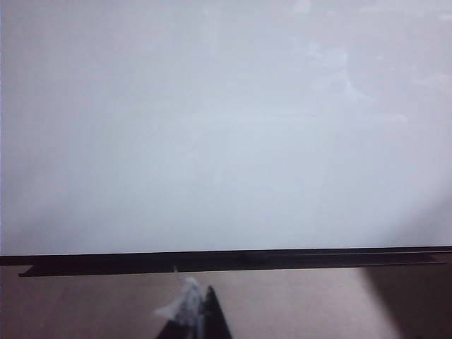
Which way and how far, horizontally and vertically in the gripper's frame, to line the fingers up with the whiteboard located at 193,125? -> Move 4 cm to the left and 7 cm down.
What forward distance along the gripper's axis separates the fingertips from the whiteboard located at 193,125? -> Approx. 32 cm.
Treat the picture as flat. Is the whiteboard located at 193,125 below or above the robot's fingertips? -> In the picture, the whiteboard located at 193,125 is above the robot's fingertips.
